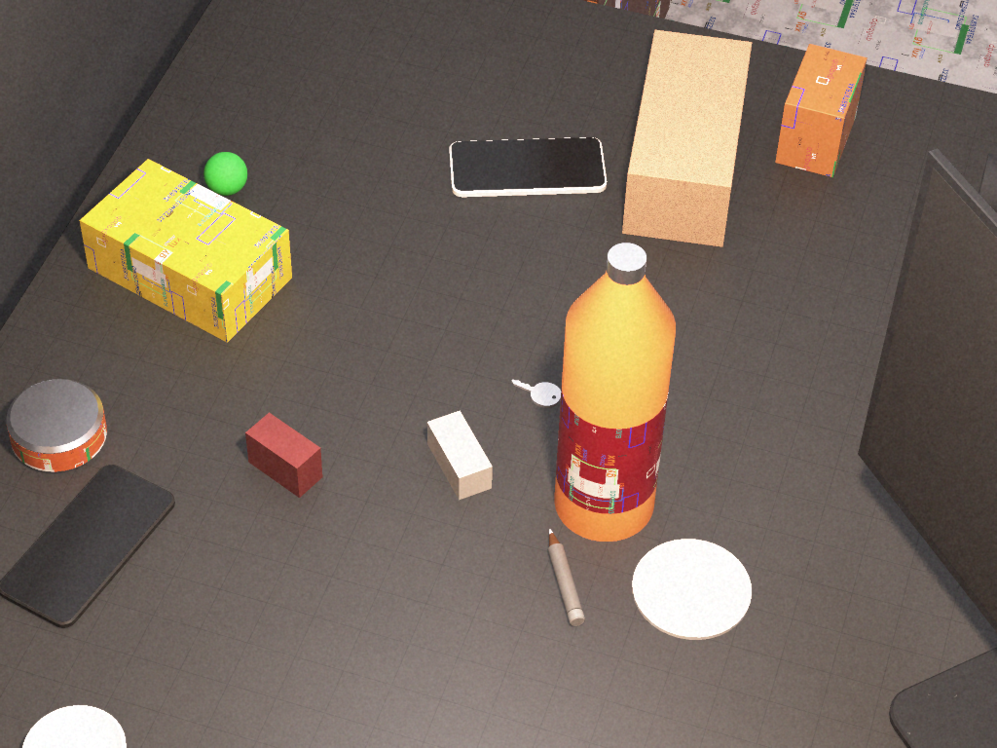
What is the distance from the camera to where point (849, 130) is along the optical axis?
221.1 cm

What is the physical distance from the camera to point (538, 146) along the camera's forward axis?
7.181 feet

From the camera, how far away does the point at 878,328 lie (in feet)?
6.722

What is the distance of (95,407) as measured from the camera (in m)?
1.923

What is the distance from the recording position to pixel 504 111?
2.234m

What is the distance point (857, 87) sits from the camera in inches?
84.98

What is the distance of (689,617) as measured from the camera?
1.827 metres

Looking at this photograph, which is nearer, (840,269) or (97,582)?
(97,582)

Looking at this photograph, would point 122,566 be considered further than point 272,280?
No

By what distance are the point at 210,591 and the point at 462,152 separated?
1.870ft

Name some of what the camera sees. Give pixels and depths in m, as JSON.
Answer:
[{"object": "can", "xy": [56, 425], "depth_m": 1.909}, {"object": "marker", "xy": [565, 581], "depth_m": 1.837}]

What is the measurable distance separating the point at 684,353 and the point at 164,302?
0.490m

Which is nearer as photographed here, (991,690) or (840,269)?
(991,690)

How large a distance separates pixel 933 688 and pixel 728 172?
1.796ft

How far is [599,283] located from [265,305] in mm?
463

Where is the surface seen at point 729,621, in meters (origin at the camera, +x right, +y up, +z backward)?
(0.194, -0.208, -1.825)

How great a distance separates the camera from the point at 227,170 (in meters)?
2.115

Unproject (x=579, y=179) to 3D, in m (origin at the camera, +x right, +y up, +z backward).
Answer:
(0.081, 0.193, -2.159)
